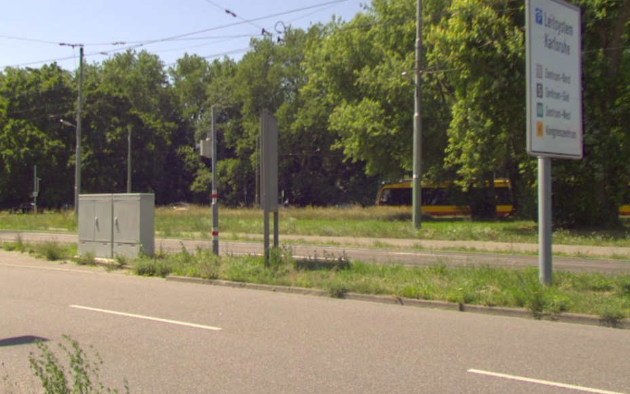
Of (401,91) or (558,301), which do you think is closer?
(558,301)

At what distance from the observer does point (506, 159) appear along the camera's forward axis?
2649 cm

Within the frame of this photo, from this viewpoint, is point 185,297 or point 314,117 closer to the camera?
point 185,297

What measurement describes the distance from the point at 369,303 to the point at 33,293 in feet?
18.7

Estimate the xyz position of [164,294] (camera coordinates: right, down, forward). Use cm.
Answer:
(-255, 160, 1122)

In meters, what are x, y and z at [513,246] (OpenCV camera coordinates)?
(5.49, 1.37, 20.20)

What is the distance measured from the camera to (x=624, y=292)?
1030cm

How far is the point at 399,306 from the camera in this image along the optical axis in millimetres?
10596

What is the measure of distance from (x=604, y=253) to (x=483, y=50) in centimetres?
848

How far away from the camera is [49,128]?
67847 millimetres

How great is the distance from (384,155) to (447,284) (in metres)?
29.0

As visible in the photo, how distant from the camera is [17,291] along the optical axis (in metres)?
11.3

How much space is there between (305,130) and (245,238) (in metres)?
53.7

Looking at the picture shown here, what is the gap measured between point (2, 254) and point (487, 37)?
1793 cm

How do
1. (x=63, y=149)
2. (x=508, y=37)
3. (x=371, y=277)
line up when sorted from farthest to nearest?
(x=63, y=149), (x=508, y=37), (x=371, y=277)

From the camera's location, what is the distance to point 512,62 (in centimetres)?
2496

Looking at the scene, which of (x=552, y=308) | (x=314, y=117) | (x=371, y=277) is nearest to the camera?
(x=552, y=308)

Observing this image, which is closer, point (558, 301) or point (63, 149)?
point (558, 301)

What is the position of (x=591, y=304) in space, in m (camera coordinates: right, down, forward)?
(3.60, 1.38, 9.66)

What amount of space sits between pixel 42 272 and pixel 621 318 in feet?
39.9

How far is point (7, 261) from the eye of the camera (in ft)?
59.9

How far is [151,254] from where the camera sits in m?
16.4

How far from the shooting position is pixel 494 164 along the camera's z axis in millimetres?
28652
